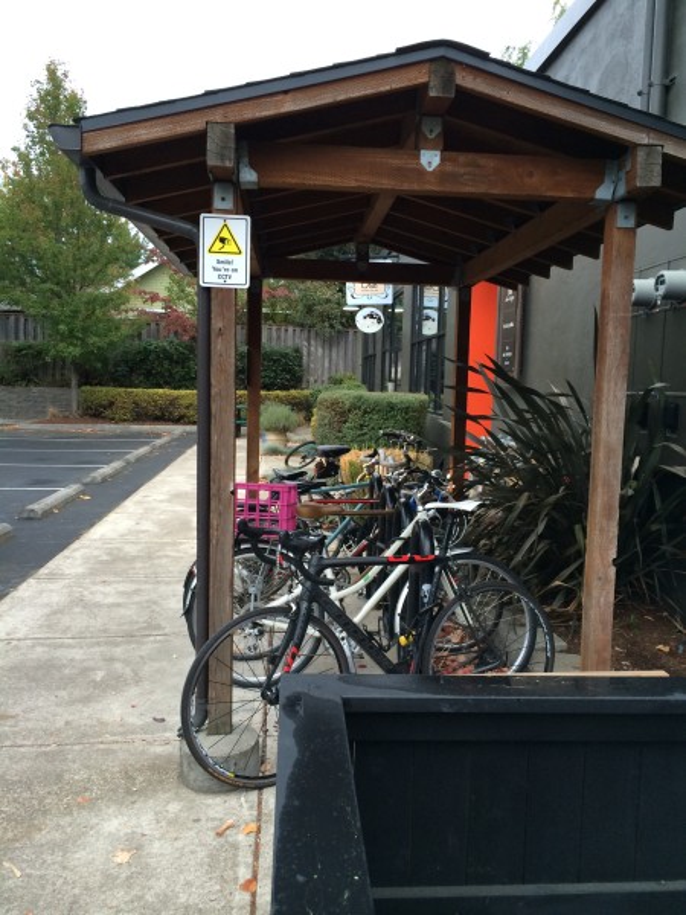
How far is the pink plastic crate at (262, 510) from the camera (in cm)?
460.2
